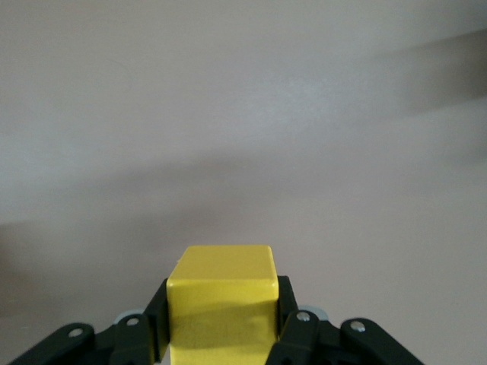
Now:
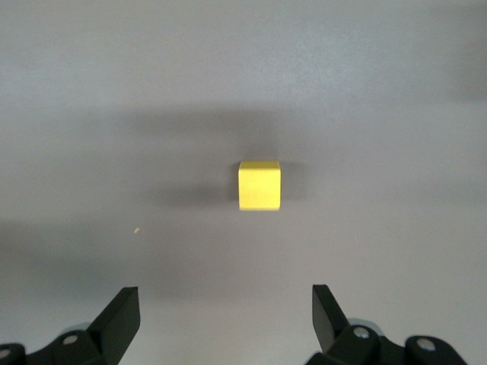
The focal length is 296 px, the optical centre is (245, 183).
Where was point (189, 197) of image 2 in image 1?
[219, 224]
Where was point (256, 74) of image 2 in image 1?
[258, 120]
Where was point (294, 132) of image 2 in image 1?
[294, 158]
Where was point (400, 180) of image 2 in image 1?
[383, 181]
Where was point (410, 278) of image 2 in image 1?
[410, 260]
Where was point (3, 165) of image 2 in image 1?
[63, 224]
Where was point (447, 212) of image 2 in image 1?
[424, 200]
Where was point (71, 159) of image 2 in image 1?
[119, 209]
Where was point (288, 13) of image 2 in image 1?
[275, 74]
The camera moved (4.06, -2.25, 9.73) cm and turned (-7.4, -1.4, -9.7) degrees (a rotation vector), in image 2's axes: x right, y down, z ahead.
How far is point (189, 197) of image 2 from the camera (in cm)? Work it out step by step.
In image 1: (219, 224)
Lens distortion: small
Without the rotation = (219, 224) rotated by (7.4, 1.4, 9.7) degrees = (223, 181)
Disparity in x = 223 - 189 = 34 px
Pixels from centre = 223 - 245 = -22 px
Depth = (focal length · move right - pixels from centre · move ahead) / disparity = (296 · 4.06 - (-22) · 9.73) / 34 = (1201.76 - (-214.06)) / 34 = 1415.82 / 34 = 41.6 cm
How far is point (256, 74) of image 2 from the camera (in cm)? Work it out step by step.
In image 1: (258, 120)
Lens distortion: small
Without the rotation = (258, 120) rotated by (7.4, 1.4, 9.7) degrees = (280, 83)
Disparity in x = 280 - 256 = 24 px
Pixels from centre = 280 - 245 = 35 px
Depth = (focal length · move right - pixels from centre · move ahead) / disparity = (296 · 4.06 - 35 · 9.73) / 24 = (1201.76 - 340.55) / 24 = 861.21 / 24 = 35.9 cm
